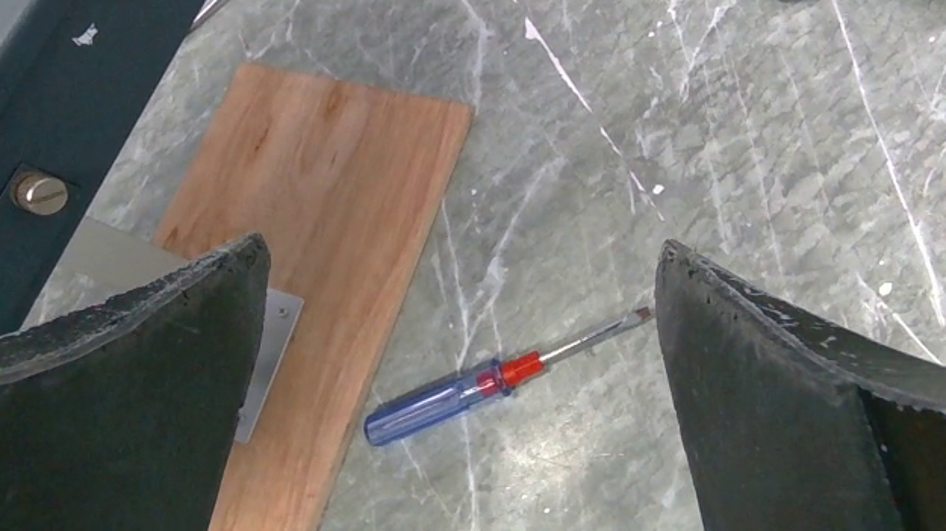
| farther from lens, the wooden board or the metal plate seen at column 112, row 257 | The wooden board. |
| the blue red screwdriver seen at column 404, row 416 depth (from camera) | 40.4 centimetres. |
